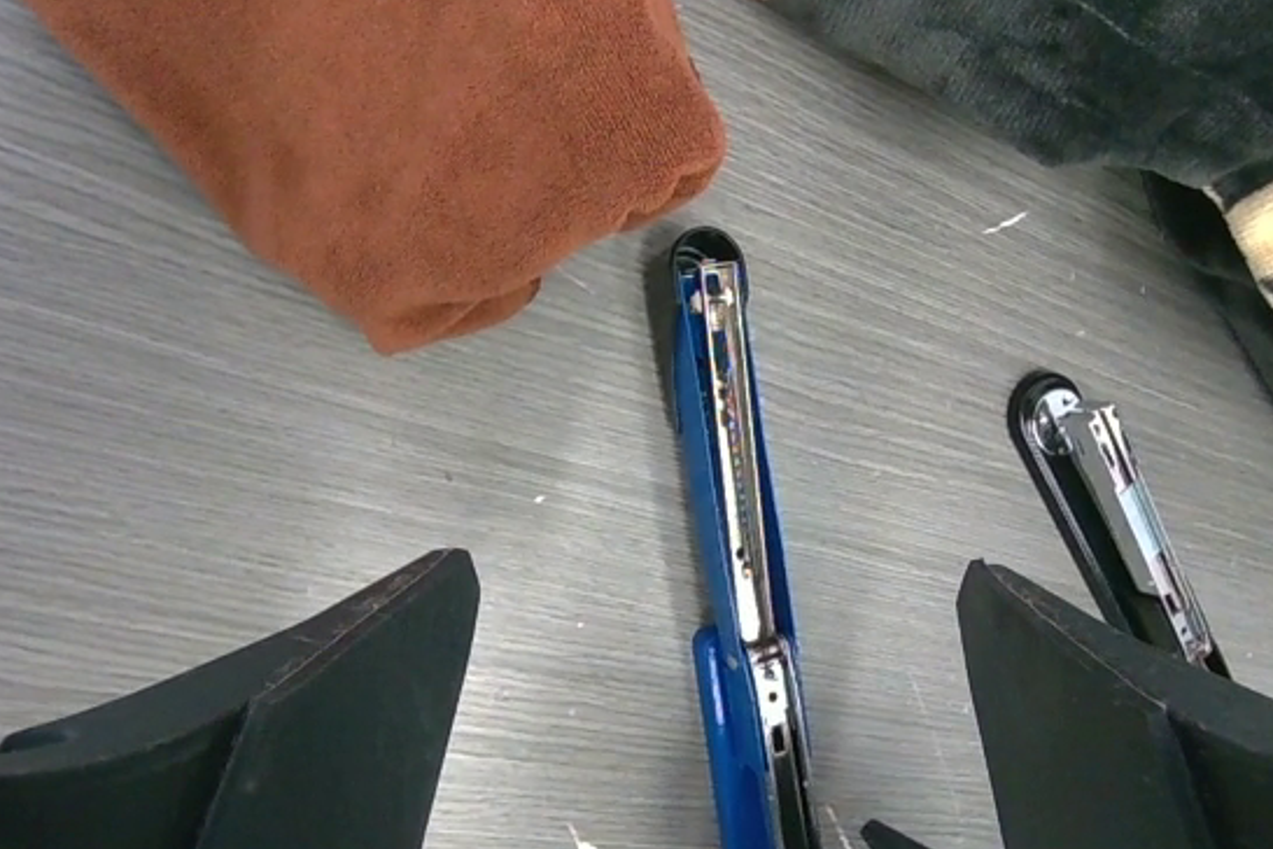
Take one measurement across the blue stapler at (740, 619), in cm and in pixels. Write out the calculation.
True span ≈ 2.9 cm
Endpoints: (710, 624), (791, 613)
Apparent span = √((791 - 710)² + (624 - 613)²) = 82 px
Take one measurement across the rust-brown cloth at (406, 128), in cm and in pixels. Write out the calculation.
True span ≈ 15.0 cm
Endpoints: (148, 128), (721, 128)
Apparent span = 721 - 148 = 573 px
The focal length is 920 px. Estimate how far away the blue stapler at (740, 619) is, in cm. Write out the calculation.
Distance = focal length · true span / apparent span = 920 · 2.9 / 82 = 32.5 cm
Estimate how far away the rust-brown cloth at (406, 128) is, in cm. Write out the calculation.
Distance = focal length · true span / apparent span = 920 · 15.0 / 573 = 24.1 cm
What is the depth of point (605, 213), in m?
0.217
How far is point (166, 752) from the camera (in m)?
0.068
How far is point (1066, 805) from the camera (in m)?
0.103
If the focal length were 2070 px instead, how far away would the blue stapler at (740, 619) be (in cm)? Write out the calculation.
Distance = focal length · true span / apparent span = 2070 · 2.9 / 82 = 73.2 cm
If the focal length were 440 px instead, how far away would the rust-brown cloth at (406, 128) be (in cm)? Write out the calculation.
Distance = focal length · true span / apparent span = 440 · 15.0 / 573 = 11.5 cm
